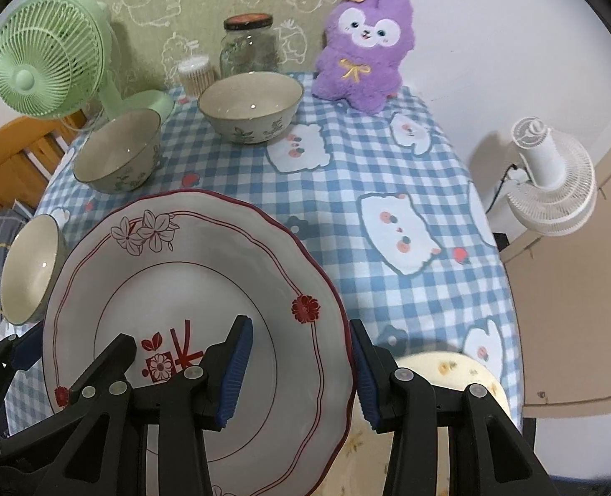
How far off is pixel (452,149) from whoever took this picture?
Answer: 0.324 m or so.
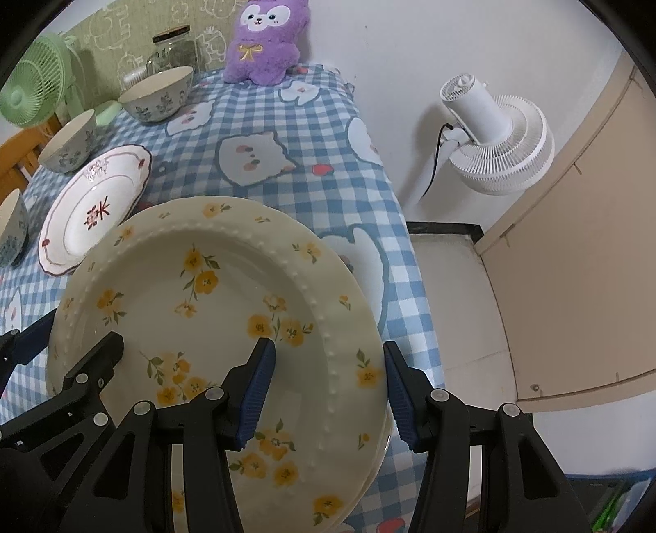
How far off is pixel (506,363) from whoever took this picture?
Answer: 0.920 m or so.
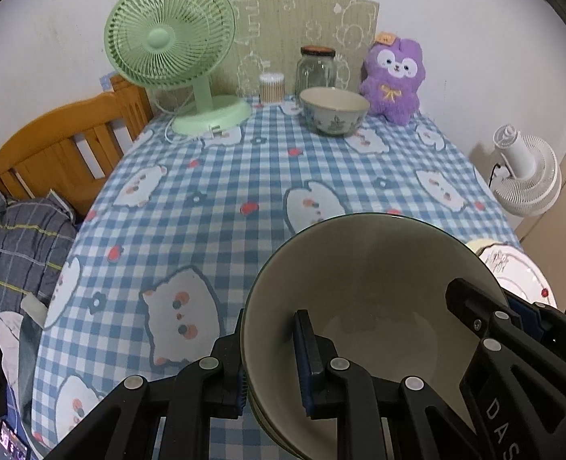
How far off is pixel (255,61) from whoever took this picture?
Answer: 0.473 m or so.
